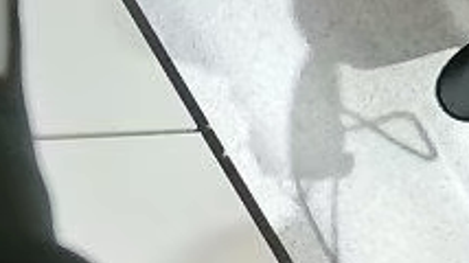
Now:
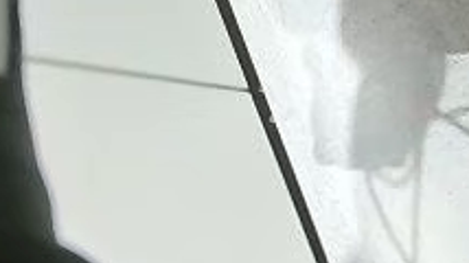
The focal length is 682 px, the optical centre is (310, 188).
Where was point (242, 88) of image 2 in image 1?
[190, 129]
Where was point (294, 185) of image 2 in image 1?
[260, 215]
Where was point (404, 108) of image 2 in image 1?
[353, 120]
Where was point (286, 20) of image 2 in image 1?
[223, 54]
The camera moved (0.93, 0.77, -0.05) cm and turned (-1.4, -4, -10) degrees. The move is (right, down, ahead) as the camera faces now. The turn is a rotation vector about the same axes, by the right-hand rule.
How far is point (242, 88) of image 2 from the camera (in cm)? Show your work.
Match in image 1: (190, 129)
Lens distortion: small
With the camera's turn undone = (190, 129) rotated by (1.4, 4, 10) degrees = (251, 97)
Disparity in x = 251 - 242 = 9 px, too small to triangulate
Depth by eye ≈ 53.5 cm
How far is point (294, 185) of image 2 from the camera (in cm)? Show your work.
Match in image 1: (260, 215)
Lens distortion: small
With the camera's turn undone = (260, 215) rotated by (1.4, 4, 10) degrees = (305, 193)
Disparity in x = 305 - 294 = 11 px
Pixels from centre = 305 - 310 = -5 px
Depth = (focal length × move right - pixels from centre × move ahead) / disparity = (682 × 0.93 - (-5) × (-0.05)) / 11 = (634.26 - 0.25) / 11 = 634.01 / 11 = 57.6 cm
